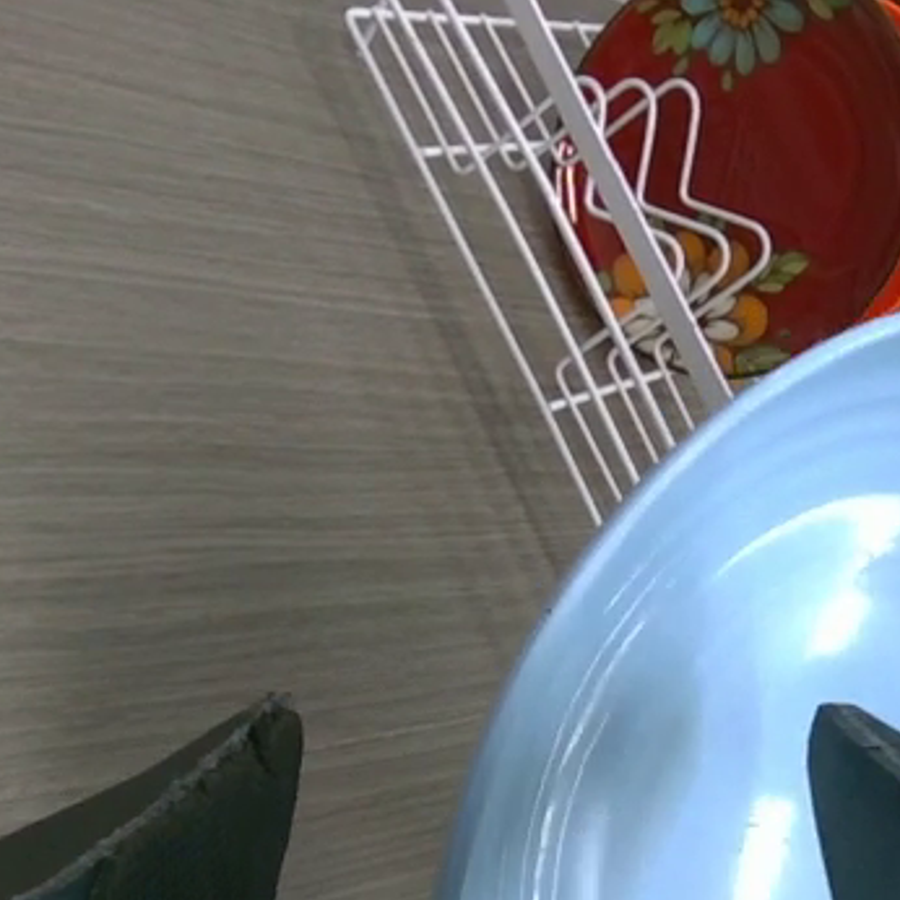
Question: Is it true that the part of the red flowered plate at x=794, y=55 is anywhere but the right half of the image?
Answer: no

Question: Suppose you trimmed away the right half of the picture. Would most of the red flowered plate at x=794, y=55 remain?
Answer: no

